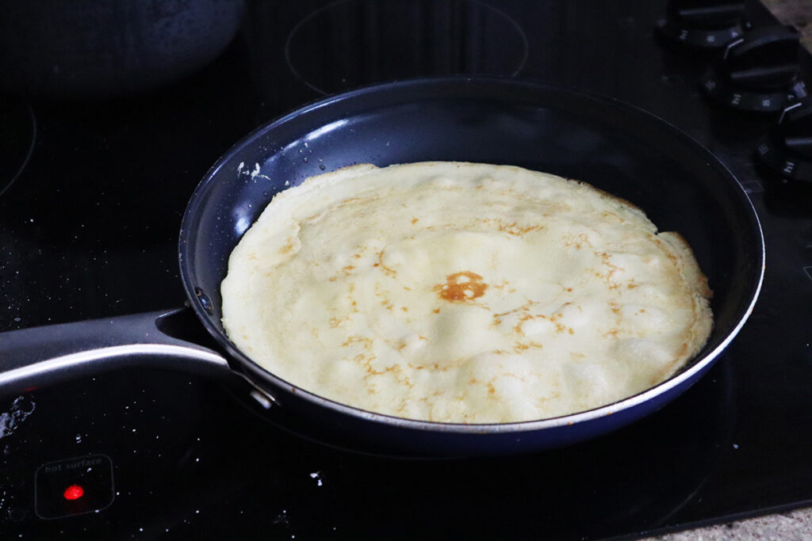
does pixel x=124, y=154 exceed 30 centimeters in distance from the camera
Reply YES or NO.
YES

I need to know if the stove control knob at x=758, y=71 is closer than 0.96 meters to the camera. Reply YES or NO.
YES

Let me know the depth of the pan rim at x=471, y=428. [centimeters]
roughly 48.5 centimeters

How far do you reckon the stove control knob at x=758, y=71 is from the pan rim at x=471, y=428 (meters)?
roughly 0.340 meters

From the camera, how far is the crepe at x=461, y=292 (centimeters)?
roughly 58.7 centimeters

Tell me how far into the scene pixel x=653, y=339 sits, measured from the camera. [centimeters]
roughly 56.6 centimeters

